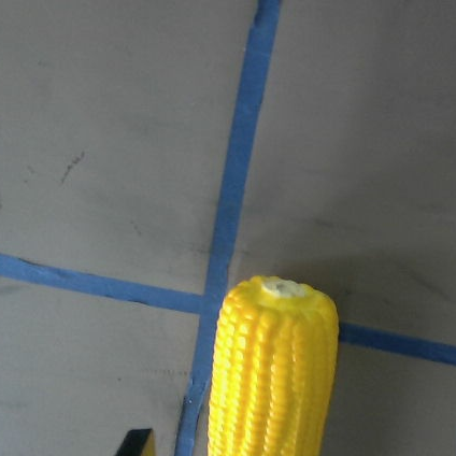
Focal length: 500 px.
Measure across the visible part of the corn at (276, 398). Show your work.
Real span: about 5.0 cm
Edge pixels: (211, 393), (328, 403)
Span in the image = sqrt((328 - 211)^2 + (403 - 393)^2) = 117 px
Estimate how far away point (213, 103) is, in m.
0.204
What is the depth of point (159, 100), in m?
0.204
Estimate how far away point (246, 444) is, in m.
0.205
